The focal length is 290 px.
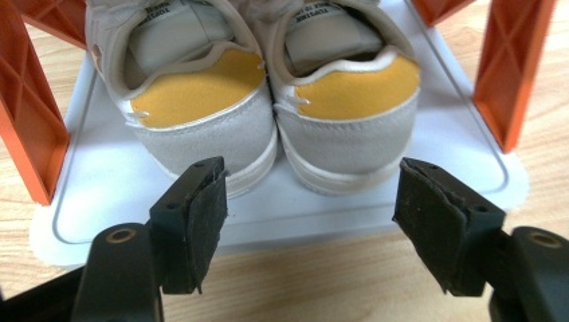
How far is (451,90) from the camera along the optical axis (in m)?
0.18

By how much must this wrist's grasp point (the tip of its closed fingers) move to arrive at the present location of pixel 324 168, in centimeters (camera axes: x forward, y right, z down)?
(0.8, 0.7, -0.4)

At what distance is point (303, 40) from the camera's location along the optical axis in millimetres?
120

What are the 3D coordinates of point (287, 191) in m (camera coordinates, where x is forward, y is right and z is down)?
(0.145, 0.002, 0.015)

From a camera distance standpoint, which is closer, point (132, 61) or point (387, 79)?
point (387, 79)

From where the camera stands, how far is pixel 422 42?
20.1 cm

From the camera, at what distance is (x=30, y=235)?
0.13m

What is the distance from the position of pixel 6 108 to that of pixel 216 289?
11.5 centimetres

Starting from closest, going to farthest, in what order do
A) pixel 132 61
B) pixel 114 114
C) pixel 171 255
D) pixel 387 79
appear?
pixel 171 255 → pixel 387 79 → pixel 132 61 → pixel 114 114

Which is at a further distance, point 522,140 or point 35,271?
point 522,140

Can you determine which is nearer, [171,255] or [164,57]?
[171,255]

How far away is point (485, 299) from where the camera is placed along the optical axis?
0.12 meters

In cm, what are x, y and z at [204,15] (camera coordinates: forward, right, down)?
(12.0, -3.3, -6.0)

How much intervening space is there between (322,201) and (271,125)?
1.78 inches

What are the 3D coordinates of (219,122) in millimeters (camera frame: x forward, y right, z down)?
(104, -23, -14)

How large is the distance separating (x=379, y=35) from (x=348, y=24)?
1.4 centimetres

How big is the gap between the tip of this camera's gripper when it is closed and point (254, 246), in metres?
0.04

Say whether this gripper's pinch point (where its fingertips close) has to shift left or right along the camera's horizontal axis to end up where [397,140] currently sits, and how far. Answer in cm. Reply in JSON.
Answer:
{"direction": "right", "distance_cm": 3.5}

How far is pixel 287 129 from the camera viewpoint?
121 millimetres

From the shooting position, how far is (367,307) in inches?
5.01

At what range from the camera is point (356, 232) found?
0.14 metres

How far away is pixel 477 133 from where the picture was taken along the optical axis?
0.531 ft

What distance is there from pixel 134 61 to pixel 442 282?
0.426ft

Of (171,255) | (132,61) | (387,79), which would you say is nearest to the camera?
(171,255)

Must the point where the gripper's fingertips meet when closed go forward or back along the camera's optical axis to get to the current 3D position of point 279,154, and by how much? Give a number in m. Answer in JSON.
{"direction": "forward", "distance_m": 0.042}

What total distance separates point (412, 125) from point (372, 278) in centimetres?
7.1

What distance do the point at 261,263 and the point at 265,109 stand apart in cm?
7.1
